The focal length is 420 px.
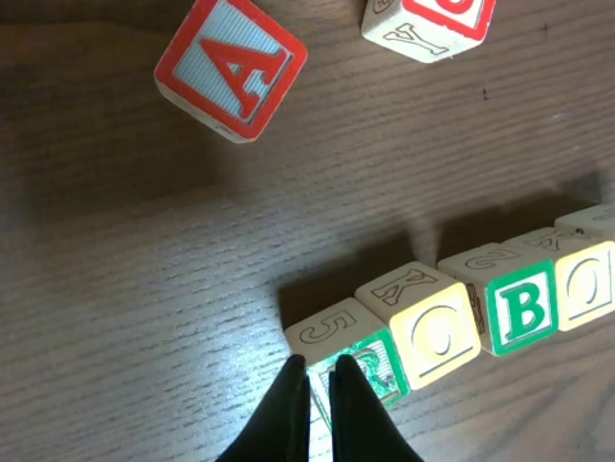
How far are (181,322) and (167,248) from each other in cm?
2.6

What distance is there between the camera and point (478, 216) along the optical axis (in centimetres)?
16.9

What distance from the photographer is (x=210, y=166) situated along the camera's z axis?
0.14 meters

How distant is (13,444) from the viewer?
134 mm

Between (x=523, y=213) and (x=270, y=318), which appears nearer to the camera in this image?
(x=270, y=318)

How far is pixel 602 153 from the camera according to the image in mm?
183

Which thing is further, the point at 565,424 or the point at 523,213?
the point at 565,424

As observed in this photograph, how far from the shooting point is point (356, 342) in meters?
0.13

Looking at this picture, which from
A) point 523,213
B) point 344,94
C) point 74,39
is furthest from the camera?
point 523,213

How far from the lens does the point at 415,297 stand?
0.14 meters

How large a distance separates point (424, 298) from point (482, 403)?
0.09m

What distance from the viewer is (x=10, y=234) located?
124 mm

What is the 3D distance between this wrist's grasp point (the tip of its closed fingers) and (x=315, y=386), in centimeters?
3.6

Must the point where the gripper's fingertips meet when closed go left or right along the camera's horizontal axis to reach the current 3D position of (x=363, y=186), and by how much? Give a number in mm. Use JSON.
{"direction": "right", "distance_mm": 19}

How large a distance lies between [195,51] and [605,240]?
0.508 feet

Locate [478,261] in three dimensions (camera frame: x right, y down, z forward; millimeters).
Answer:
(65, 11, 157)

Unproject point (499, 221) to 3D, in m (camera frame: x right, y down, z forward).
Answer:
(0.081, -0.004, 0.173)

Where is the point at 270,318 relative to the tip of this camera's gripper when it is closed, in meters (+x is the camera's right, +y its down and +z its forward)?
(-0.014, -0.002, 0.057)

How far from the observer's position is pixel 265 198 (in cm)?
14.4

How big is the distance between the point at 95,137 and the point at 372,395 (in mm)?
108

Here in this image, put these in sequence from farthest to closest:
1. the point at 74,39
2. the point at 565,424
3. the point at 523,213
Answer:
the point at 565,424
the point at 523,213
the point at 74,39

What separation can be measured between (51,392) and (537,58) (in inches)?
8.48

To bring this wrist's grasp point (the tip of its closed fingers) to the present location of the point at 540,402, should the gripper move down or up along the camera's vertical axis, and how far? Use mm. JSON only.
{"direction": "down", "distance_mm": 49}

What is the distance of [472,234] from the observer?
0.558 ft

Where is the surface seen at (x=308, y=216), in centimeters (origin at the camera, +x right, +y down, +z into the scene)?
(0.0, -0.5, 14.9)

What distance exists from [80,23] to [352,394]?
4.89 inches

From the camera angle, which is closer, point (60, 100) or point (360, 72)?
point (60, 100)
